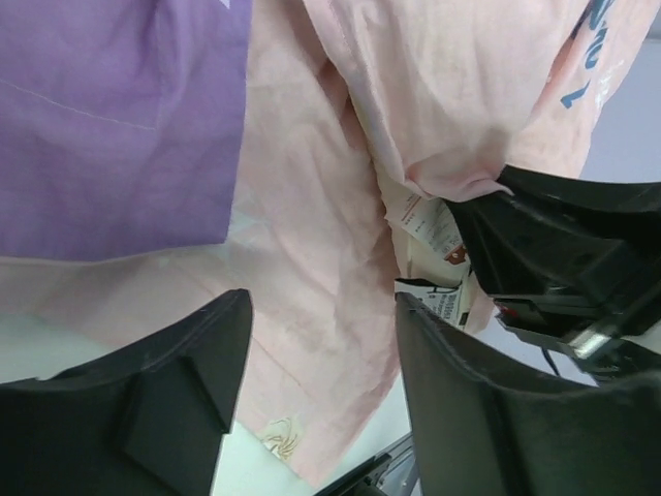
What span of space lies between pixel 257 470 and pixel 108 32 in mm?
290

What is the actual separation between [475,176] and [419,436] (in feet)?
0.475

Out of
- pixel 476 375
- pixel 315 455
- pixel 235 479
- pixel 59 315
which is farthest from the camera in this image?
pixel 315 455

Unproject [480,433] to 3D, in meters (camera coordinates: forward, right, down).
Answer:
(0.061, 0.023, 0.028)

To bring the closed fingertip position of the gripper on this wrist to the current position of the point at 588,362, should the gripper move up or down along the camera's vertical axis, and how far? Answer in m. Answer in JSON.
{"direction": "down", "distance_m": 0.026}

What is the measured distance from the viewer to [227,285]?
20.1cm

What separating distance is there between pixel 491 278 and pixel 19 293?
0.685ft

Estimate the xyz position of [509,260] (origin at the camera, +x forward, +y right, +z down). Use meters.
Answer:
(0.207, 0.091, 0.006)

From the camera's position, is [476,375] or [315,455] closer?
[476,375]

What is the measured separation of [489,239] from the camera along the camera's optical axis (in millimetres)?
214

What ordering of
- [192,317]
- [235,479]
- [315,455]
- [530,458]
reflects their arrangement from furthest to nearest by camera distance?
[315,455] > [235,479] > [192,317] > [530,458]

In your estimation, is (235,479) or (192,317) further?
(235,479)

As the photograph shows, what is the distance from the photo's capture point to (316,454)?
0.369 m

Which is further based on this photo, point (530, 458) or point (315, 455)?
point (315, 455)

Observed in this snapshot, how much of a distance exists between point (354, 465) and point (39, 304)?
0.443 meters

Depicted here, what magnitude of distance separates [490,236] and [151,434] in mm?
186

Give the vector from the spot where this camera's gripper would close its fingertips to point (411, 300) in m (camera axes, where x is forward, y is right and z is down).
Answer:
(-0.018, 0.031, 0.000)

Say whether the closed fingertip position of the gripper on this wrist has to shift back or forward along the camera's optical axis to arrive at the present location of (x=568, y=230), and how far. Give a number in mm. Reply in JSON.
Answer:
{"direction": "forward", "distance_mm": 30}

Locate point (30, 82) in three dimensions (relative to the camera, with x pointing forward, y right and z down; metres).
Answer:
(0.107, -0.076, -0.043)

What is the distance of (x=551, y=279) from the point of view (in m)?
0.161

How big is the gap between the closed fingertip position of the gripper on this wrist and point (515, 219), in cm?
10.6

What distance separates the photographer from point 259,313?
0.753 ft

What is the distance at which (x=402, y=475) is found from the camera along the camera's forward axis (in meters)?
0.698

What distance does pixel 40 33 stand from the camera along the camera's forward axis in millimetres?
105

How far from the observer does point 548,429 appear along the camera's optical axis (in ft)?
0.156

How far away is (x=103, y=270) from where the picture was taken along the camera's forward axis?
15.0 centimetres

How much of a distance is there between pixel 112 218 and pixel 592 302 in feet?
0.550
